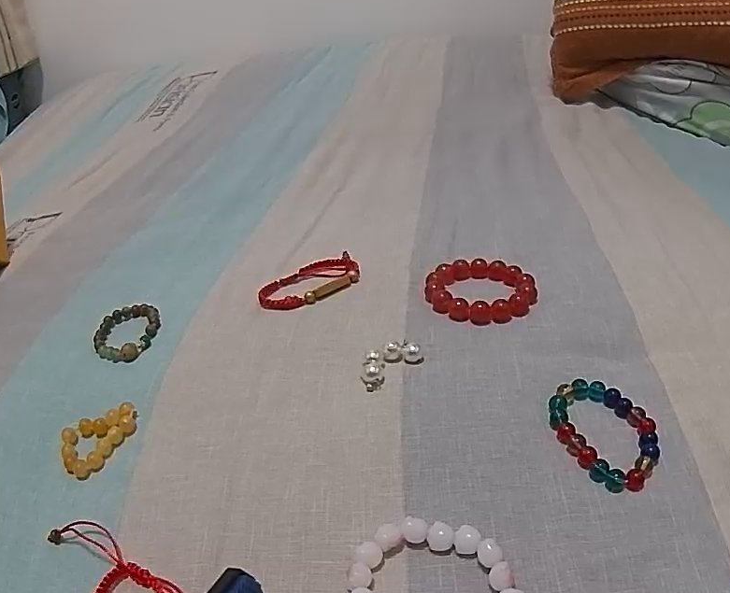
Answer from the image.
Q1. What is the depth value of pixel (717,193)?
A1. Its depth is about 538 millimetres.

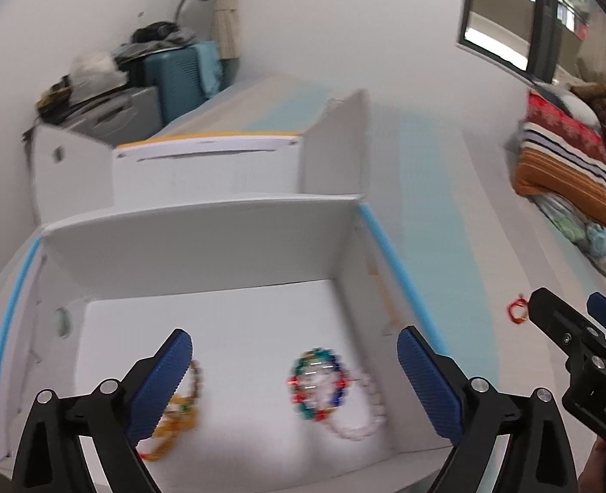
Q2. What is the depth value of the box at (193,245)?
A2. Its depth is about 240 millimetres.

